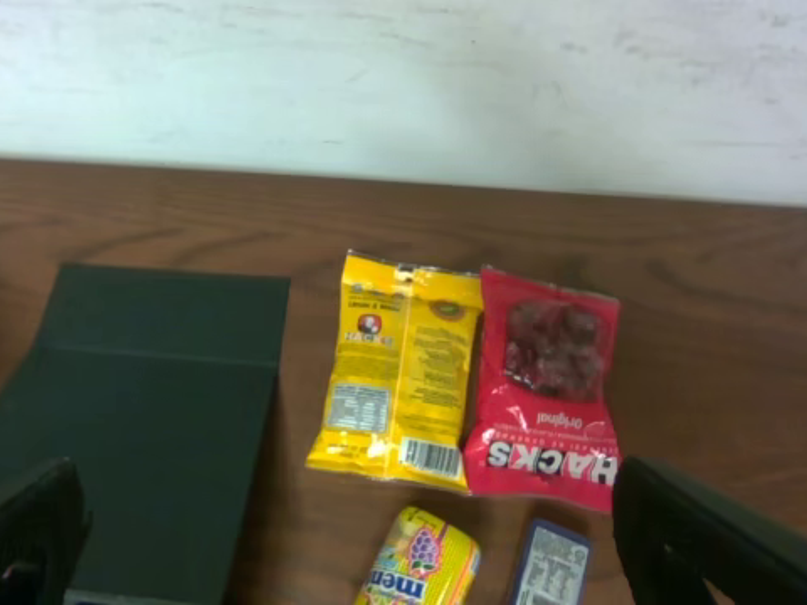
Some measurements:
Question: If the yellow packet seen at (387, 437) tows the red crinkly snack packet seen at (540, 451) behind it, which way is the pair heading in the image, left or right?
Answer: left

Question: Which side of the image has the red crinkly snack packet seen at (540, 451) in it, left or right?
Answer: right

